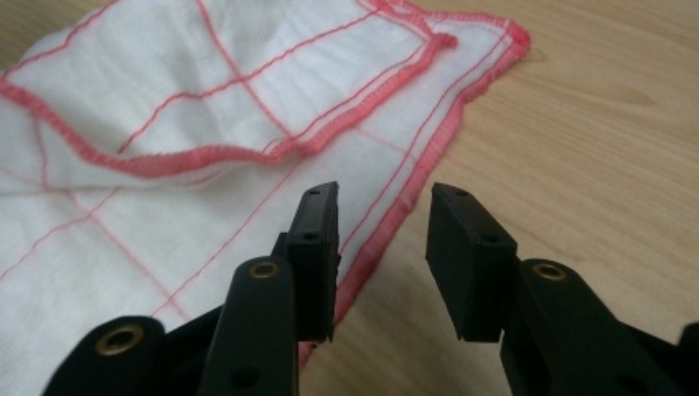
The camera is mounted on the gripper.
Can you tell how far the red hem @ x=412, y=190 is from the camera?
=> 13.8 cm
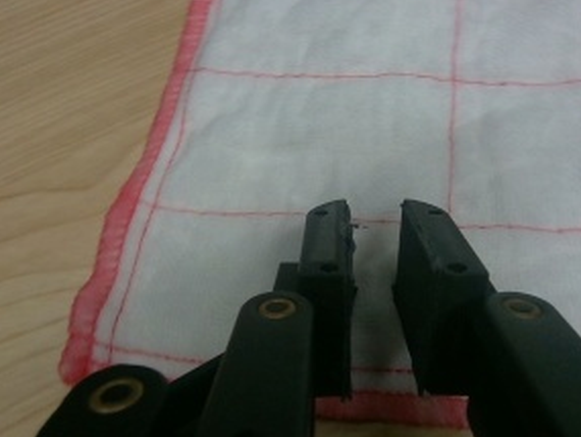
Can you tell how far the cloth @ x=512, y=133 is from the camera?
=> 12.1 cm
